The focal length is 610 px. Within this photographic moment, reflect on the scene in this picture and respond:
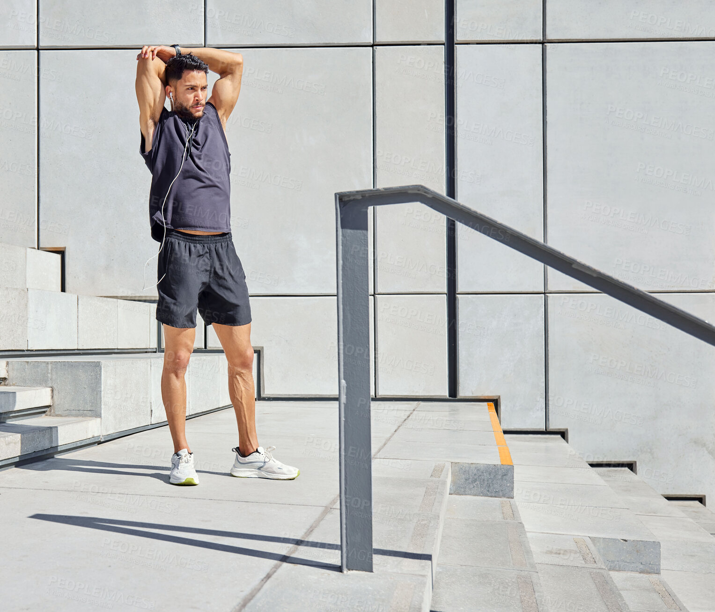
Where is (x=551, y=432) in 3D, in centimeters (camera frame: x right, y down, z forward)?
(169, 110, 529)

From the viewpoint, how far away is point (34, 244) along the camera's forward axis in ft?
18.3

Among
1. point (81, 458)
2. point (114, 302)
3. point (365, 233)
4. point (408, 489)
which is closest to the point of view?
point (365, 233)

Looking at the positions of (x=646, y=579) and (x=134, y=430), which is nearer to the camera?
(x=646, y=579)

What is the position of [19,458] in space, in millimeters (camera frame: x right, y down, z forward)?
(-1431, 647, 2568)

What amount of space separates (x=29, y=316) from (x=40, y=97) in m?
2.94

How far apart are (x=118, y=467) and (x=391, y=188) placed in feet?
6.23

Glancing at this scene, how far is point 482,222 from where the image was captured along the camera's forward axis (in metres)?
1.35

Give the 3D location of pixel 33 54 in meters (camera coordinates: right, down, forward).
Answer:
(-2.97, -2.31, 5.56)

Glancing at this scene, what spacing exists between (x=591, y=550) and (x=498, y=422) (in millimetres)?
2092

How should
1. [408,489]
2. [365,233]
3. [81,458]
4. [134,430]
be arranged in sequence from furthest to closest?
1. [134,430]
2. [81,458]
3. [408,489]
4. [365,233]

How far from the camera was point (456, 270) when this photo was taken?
17.6ft

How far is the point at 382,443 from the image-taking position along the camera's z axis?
3258 mm

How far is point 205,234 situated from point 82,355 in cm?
219

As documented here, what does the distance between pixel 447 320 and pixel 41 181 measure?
393cm

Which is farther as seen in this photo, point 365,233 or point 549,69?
point 549,69

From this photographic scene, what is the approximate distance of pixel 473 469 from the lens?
2707 mm

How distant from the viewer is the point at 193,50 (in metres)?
2.44

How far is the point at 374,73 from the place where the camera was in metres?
5.46

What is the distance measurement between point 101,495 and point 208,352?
3367 mm

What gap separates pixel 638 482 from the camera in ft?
15.8

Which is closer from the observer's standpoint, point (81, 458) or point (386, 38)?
point (81, 458)

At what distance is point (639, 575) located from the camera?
255cm
